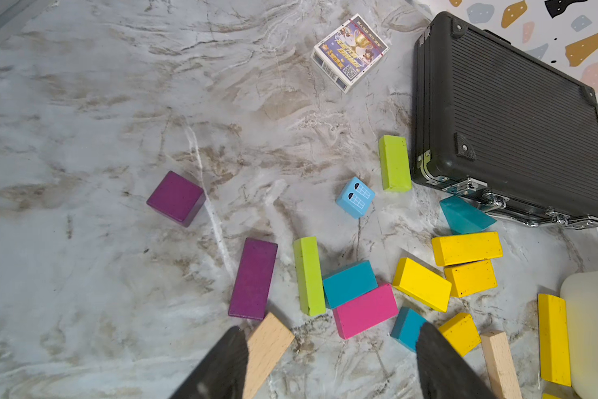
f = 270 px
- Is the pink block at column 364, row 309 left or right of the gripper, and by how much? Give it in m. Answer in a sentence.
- The lateral move that lines the hand up with the pink block at column 364, row 309 is 0.03 metres to the right.
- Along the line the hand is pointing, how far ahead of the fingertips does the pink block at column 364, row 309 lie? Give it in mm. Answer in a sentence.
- The gripper's remaining advance to be level with the pink block at column 364, row 309 is 115 millimetres.
